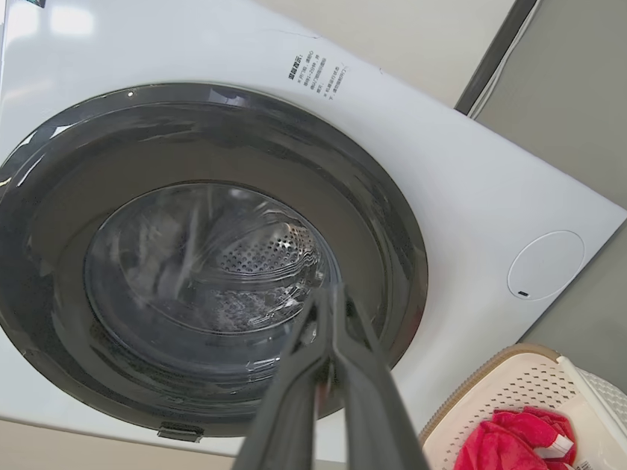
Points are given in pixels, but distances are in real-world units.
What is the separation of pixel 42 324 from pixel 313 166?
34.2 cm

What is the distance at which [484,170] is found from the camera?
0.38m

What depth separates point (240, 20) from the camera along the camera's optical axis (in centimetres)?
29.4

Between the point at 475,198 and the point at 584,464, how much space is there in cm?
34.2

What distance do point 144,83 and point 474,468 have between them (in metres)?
0.56

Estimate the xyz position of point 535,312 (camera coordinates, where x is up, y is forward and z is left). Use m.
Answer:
(-0.109, 0.501, -0.313)

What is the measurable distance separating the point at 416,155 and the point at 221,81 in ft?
0.65

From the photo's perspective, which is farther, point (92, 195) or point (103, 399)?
point (103, 399)

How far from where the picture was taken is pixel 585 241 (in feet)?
1.46

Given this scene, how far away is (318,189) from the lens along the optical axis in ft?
1.11

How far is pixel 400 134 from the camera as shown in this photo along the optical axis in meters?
0.35

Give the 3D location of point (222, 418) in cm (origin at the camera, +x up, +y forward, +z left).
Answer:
(-26.6, 53.0, 13.1)

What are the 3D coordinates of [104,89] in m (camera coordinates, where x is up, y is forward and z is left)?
(0.122, 0.310, 0.176)

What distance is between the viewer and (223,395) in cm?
52.9

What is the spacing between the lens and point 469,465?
1.512 feet

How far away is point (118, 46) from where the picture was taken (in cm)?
29.8

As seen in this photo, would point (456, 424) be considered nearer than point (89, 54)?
No

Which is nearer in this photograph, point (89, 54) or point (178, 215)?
point (89, 54)

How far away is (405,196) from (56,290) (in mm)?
387

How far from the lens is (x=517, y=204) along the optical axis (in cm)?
40.9

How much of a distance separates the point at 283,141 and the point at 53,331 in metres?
0.34
